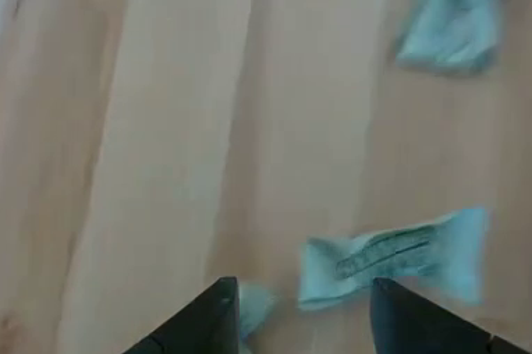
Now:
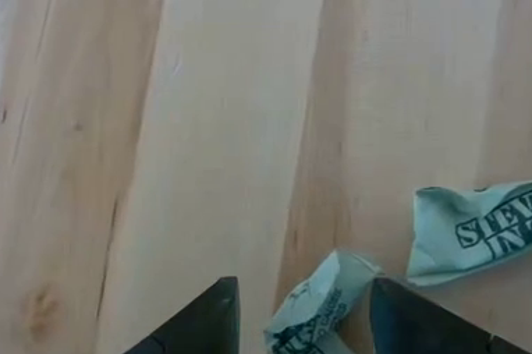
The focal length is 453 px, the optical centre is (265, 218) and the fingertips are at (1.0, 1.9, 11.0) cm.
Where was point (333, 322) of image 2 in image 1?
[242, 337]
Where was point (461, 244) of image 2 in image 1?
[339, 277]
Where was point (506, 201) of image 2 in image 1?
[369, 246]
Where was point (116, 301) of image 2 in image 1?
[69, 328]
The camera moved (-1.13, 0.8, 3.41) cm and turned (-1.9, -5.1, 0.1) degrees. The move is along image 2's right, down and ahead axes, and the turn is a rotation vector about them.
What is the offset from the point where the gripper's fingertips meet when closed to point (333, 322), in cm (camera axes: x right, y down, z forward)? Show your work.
Same point in image 1: (242, 337)
Lens distortion: small
With the camera's turn undone = (242, 337) rotated by (1.9, 5.1, -0.1) degrees = (283, 321)
Disparity in x = 283 − 333 = -50 px
Pixels from centre = 283 − 265 = 18 px
Depth = (focal length × move right − pixels from centre × move ahead) / disparity = (453 × (-1.13) − 18 × 3.41) / (-50) = (-511.89 − 61.38) / (-50) = -573.27 / (-50) = 11.5 cm
Right of the camera = (x − centre x) × depth / focal length = (333 − 265) × 11.5 / 453 = 1.7 cm
Down from the camera = (y − centre y) × depth / focal length = (322 − 218) × 11.5 / 453 = 2.6 cm
Offset = (right, down, depth) − fingertips = (1.7, 2.6, 11.5) − (1.0, 1.9, 11.0) = (0.7, 0.7, 0.5) cm
If I closed now, would that point be between the fingertips? yes
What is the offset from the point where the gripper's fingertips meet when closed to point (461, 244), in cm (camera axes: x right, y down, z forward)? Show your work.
Same point in image 1: (339, 277)
Lens distortion: small
With the camera's turn undone = (339, 277) rotated by (1.9, 5.1, -0.1) degrees = (381, 263)
Disparity in x = 381 − 461 = -80 px
Pixels from centre = 381 − 265 = 116 px
Depth = (focal length × move right − pixels from centre × move ahead) / disparity = (453 × (-1.13) − 116 × 3.41) / (-80) = (-511.89 − 395.56) / (-80) = -907.45 / (-80) = 11.3 cm
Right of the camera = (x − centre x) × depth / focal length = (461 − 265) × 11.3 / 453 = 4.9 cm
Down from the camera = (y − centre y) × depth / focal length = (244 − 218) × 11.3 / 453 = 0.6 cm
Offset = (right, down, depth) − fingertips = (4.9, 0.6, 11.3) − (1.0, 1.9, 11.0) = (3.9, -1.3, 0.3) cm
If I closed now, would that point be between the fingertips? maybe
